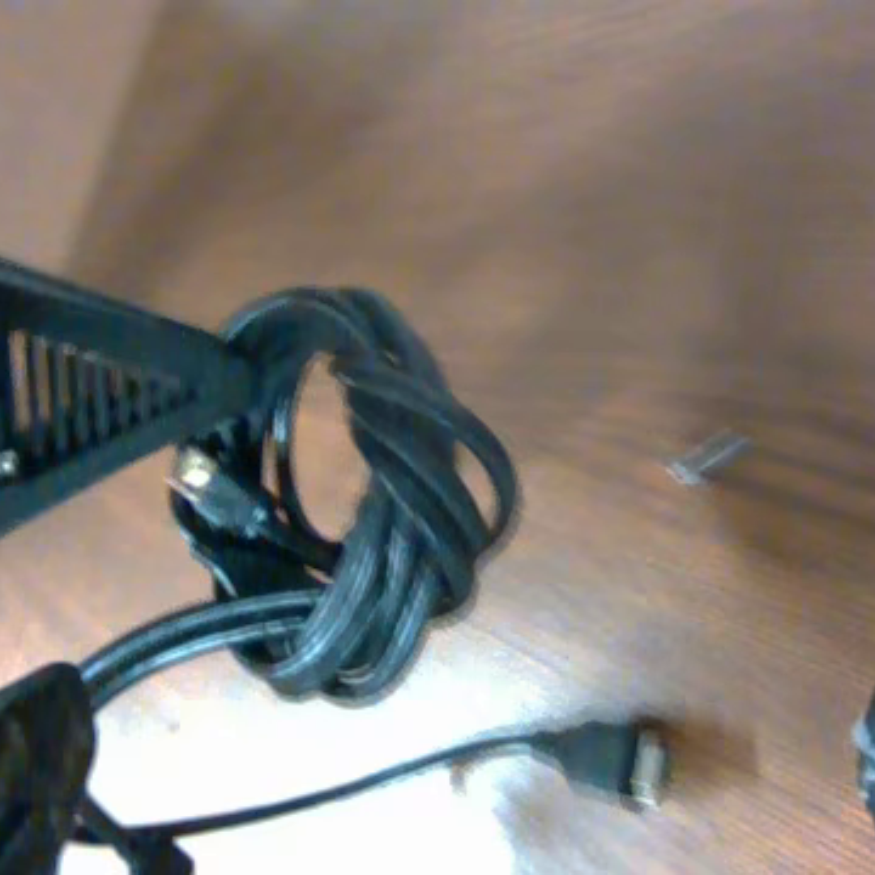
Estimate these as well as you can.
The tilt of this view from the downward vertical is 50 deg.
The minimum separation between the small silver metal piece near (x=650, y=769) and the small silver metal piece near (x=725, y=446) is 72 millimeters.
